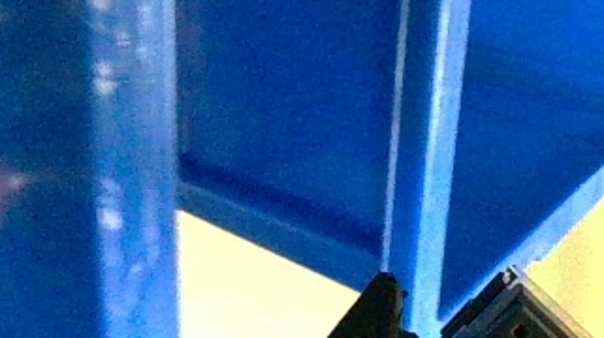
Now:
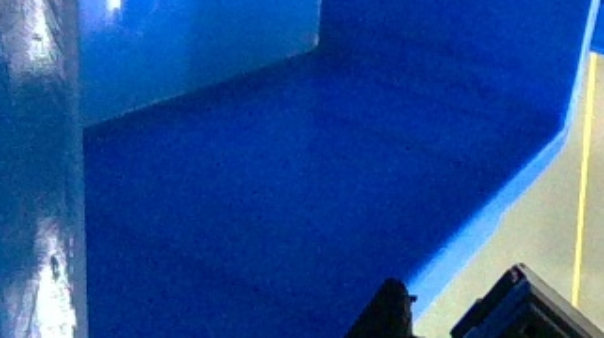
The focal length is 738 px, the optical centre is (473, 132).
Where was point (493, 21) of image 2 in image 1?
[596, 36]
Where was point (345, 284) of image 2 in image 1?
[515, 207]
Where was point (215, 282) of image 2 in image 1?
hidden
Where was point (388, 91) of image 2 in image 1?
[515, 93]
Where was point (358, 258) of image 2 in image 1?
[520, 193]
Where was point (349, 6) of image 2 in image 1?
[479, 30]
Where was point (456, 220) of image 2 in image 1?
[583, 174]
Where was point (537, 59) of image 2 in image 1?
out of view
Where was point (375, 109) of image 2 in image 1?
[508, 105]
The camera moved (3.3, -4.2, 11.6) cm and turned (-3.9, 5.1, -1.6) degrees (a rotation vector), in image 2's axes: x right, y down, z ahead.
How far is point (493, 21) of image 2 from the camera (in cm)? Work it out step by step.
In image 1: (596, 36)
Lens distortion: small
Without the rotation = (596, 36) rotated by (3.9, -5.1, 1.6) degrees = (534, -12)
Shift in x = 534 - 493 = 41 px
Pixels from centre = 534 - 473 = 61 px
Depth = (focal length × move right - pixels from centre × move ahead) / shift = (738 × 3.3 - 61 × 11.6) / 41 = (2435.4 - 707.6) / 41 = 1727.8 / 41 = 42.1 cm
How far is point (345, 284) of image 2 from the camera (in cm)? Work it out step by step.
In image 1: (515, 207)
Lens distortion: small
Without the rotation = (515, 207) rotated by (3.9, -5.1, 1.6) degrees = (448, 157)
Shift in y = 157 - 284 = -127 px
Pixels from centre = 157 - 132 = 25 px
Depth = (focal length × move down - pixels from centre × move ahead) / shift = (738 × (-4.2) - 25 × 11.6) / (-127) = (-3099.6 - 290) / (-127) = -3389.6 / (-127) = 26.7 cm
